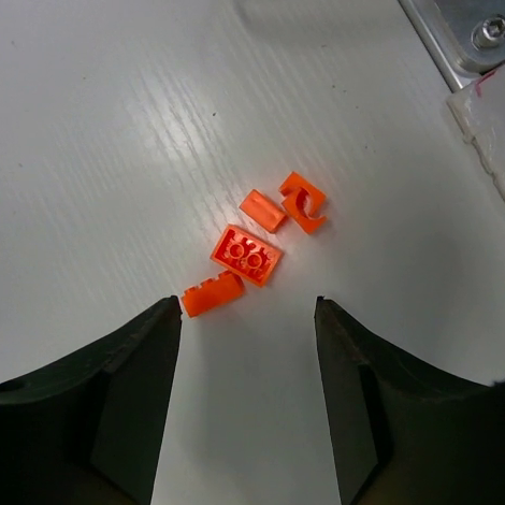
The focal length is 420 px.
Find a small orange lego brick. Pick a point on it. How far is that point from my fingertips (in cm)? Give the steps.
Where the fingertips would meet: at (246, 310), depth ≈ 14.9 cm
Small orange lego brick: at (243, 253), depth ≈ 16.6 cm
Ahead = object depth - fingertip depth = 16.6 - 14.9 = 1.7 cm
Right of the fingertips ≈ -0.2 cm
Down from the fingertips ≈ -2.1 cm
Distance = √(ahead² + right² + down²) = √(1.7² + (-0.2)² + (-2.1)²) = 2.7 cm
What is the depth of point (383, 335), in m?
0.170
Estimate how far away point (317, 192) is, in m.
0.156
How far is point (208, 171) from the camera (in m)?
0.175
